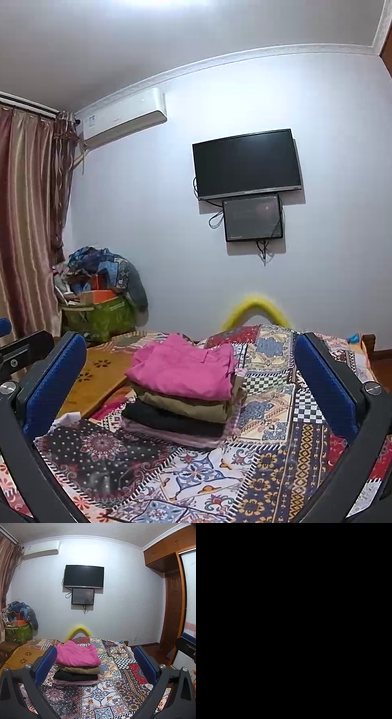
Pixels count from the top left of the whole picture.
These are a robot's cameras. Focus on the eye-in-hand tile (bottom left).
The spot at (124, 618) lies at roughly 1.90m from the camera.
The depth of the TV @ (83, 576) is 1.53m.
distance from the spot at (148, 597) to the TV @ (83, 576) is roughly 1.53m
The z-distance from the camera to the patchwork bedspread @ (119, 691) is 0.38m.
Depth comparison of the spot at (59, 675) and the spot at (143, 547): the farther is the spot at (143, 547).
